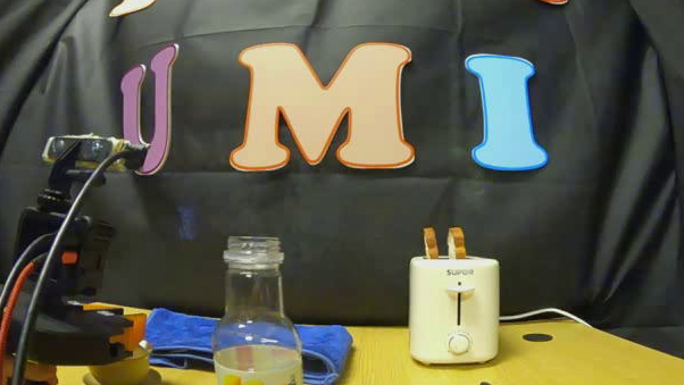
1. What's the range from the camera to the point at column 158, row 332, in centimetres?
Approx. 49.8 centimetres
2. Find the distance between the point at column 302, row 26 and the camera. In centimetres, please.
Approx. 79.5 centimetres
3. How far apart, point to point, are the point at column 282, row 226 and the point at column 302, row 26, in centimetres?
Approx. 54.0 centimetres
